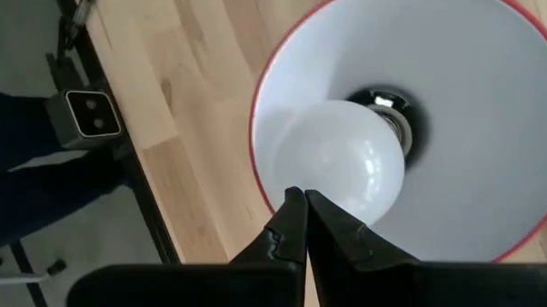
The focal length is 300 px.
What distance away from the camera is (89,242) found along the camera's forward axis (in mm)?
1270

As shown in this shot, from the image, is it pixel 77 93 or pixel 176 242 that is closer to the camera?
pixel 77 93

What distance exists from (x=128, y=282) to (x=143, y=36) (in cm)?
29.5

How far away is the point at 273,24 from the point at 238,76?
5.3cm

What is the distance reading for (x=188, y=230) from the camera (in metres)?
0.292

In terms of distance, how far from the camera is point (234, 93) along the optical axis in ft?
0.870

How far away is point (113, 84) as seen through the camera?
294 mm

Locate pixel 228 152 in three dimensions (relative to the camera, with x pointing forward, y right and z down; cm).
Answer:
(27.4, -4.1, -0.1)

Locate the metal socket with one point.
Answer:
[382,103]

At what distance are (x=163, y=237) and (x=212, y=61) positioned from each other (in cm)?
17.9

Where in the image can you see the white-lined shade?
(474, 96)

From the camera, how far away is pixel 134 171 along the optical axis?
0.976 ft

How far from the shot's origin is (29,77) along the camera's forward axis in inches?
48.61

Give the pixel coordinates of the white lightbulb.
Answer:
(342, 164)

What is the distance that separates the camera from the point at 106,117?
0.902ft

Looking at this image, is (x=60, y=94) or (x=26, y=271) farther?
(x=26, y=271)

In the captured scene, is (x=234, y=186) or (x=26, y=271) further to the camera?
(x=26, y=271)

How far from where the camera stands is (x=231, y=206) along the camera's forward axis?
10.99 inches

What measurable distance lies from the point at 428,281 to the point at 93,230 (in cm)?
148.3

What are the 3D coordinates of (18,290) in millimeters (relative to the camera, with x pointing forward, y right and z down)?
(1388, -1185, 635)
